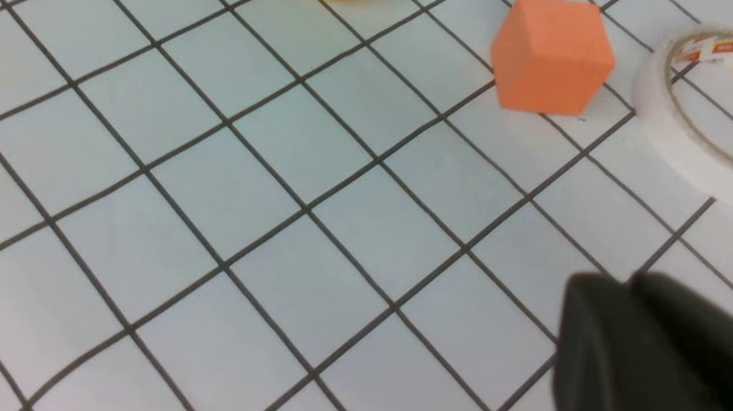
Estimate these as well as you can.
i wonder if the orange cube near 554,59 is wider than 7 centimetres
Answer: No.
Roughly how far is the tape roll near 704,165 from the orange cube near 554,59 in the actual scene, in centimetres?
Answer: About 8.4 centimetres.
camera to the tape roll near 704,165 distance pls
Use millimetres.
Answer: About 370 millimetres.
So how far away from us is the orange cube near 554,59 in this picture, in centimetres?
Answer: About 35.4 centimetres.
